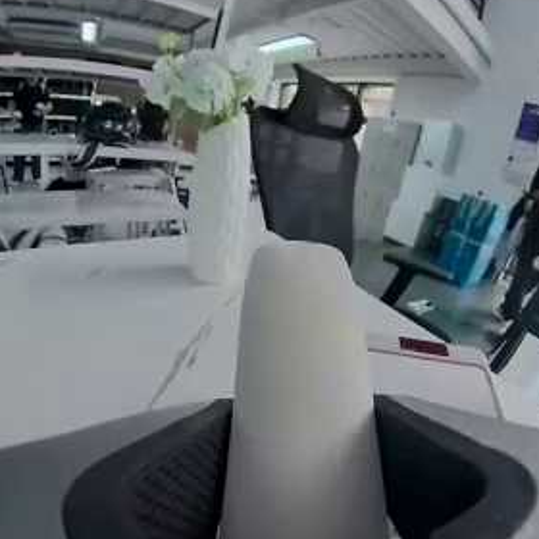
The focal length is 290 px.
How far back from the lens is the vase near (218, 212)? About 30.9 centimeters.
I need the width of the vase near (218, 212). About 6.4 centimeters.
